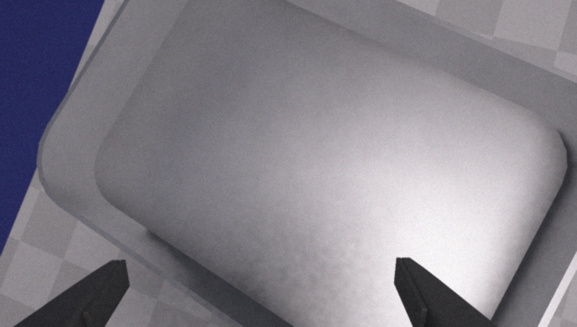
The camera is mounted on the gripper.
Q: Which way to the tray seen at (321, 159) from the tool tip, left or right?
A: right
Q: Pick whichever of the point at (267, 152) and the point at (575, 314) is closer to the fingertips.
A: point at (267, 152)
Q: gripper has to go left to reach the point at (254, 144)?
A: yep
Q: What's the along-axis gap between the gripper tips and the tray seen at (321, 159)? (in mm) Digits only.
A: 99
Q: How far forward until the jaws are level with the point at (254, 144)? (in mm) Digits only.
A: 111
